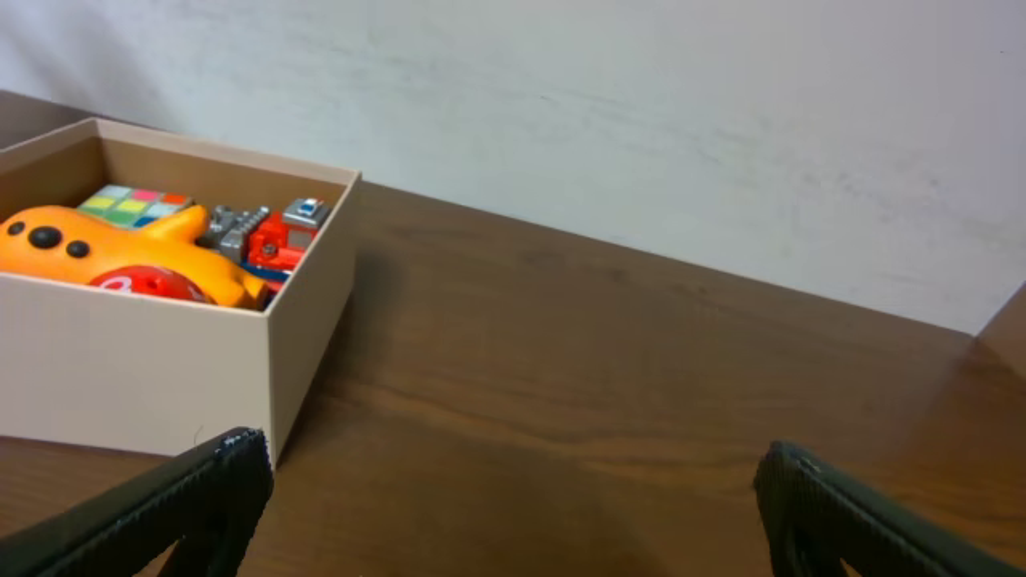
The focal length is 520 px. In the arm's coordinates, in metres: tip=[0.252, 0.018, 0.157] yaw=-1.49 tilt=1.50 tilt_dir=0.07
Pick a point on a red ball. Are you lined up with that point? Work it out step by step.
Red ball: pixel (154, 281)
Spot straight below the gripper: below the picture
Gap right in the picture ≈ -0.161 m
Gap up in the picture ≈ 0.148 m
Picture right, in the arm's axes = (cos(yaw), sin(yaw)) = (cos(-1.49), sin(-1.49)) = (0.081, -0.997)
Picture up, in the arm's axes = (-sin(yaw), cos(yaw)) = (0.997, 0.081)
Move = gap right · picture right + gap up · picture up = -0.161 · (0.081, -0.997) + 0.148 · (0.997, 0.081) = (0.135, 0.173) m
Goal = tip + move = (0.252, 0.018) + (0.135, 0.173) = (0.387, 0.191) m
Distance to move = √(0.135² + 0.173²) = 0.219 m
Lined up (within 0.02 m)? 0.219 ≥ 0.02, so no
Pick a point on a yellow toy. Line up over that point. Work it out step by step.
Yellow toy: pixel (61, 246)
Spot straight below the gripper: below the picture
Gap right in the picture ≈ -0.226 m
Gap up in the picture ≈ 0.178 m
Picture right, in the arm's axes = (cos(yaw), sin(yaw)) = (cos(-1.49), sin(-1.49)) = (0.081, -0.997)
Picture up, in the arm's axes = (-sin(yaw), cos(yaw)) = (0.997, 0.081)
Move = gap right · picture right + gap up · picture up = -0.226 · (0.081, -0.997) + 0.178 · (0.997, 0.081) = (0.159, 0.240) m
Goal = tip + move = (0.252, 0.018) + (0.159, 0.240) = (0.411, 0.258) m
Distance to move = √(0.159² + 0.240²) = 0.288 m
Lined up already (within 0.02 m)? 0.288 ≥ 0.02, so no
